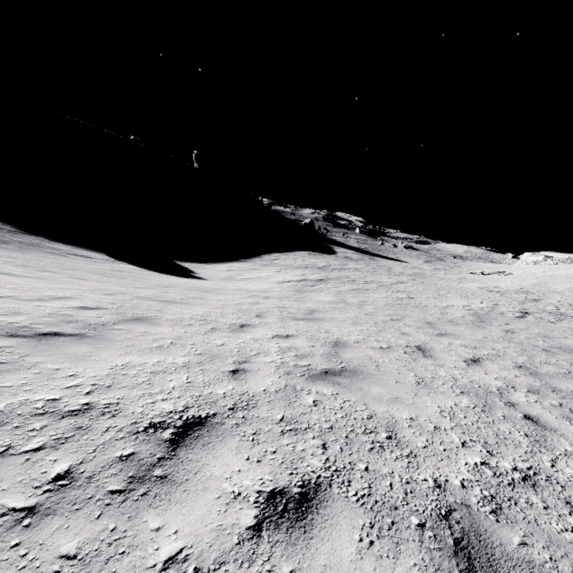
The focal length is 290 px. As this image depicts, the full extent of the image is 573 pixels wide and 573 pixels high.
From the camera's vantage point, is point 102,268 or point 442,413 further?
point 102,268

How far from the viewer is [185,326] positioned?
19.4 ft

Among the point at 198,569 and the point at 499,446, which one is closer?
the point at 198,569

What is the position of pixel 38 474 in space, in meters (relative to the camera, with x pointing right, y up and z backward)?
(-1.58, -1.20, -1.82)

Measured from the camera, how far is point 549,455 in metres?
3.14

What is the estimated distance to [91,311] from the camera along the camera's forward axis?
5.79m

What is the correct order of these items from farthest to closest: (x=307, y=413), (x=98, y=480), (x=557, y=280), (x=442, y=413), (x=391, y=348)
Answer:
(x=557, y=280)
(x=391, y=348)
(x=442, y=413)
(x=307, y=413)
(x=98, y=480)

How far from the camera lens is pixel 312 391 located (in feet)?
11.8

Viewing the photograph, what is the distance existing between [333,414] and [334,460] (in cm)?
73

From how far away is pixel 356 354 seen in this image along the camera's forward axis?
5391 mm

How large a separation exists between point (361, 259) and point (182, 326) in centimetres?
5046

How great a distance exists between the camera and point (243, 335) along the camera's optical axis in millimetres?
5766

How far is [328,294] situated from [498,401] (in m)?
12.1

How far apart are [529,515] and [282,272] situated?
25453mm

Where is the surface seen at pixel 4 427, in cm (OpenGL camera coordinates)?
(-215, -108, -219)

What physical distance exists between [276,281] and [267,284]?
86.2 inches

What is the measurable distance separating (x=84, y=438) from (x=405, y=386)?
3.97m

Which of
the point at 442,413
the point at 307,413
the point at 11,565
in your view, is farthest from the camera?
the point at 442,413

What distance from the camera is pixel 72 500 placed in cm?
170

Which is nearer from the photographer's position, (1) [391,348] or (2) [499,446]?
(2) [499,446]

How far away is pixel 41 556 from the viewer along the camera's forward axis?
4.60 ft

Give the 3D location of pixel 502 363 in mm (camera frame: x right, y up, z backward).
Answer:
(4826, -1729, -6395)

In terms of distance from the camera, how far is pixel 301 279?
2350 centimetres
